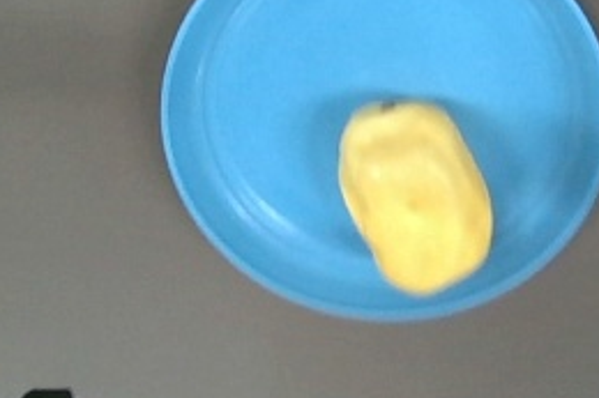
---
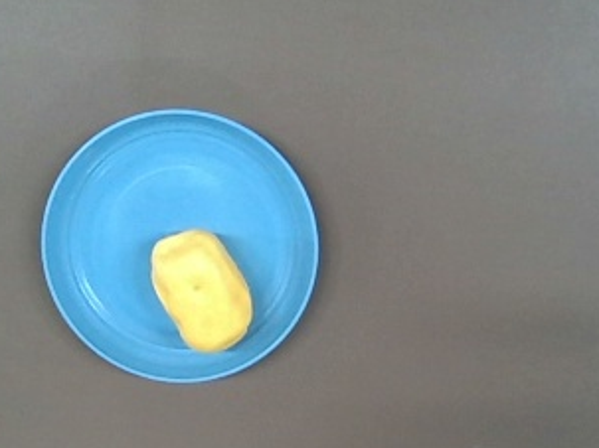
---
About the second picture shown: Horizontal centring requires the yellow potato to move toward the right.
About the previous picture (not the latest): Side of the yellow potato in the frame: right.
